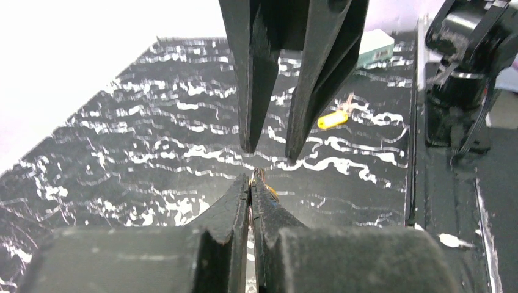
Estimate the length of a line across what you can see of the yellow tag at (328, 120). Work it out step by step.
True size ≈ 5.0 cm
Opposite edges: (317, 125), (347, 114)
Size in pixels = √((347 − 317)² + (125 − 114)²) = 32 px
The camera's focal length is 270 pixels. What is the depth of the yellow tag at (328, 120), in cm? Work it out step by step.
Distance from the camera = focal length × true size / size in pixels = 270 × 5.0 / 32 = 42.2 cm
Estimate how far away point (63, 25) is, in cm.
59.6
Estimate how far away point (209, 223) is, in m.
0.08
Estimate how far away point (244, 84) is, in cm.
13.8
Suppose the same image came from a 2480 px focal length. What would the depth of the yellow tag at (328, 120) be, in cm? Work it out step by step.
Distance from the camera = focal length × true size / size in pixels = 2480 × 5.0 / 32 = 387.5 cm
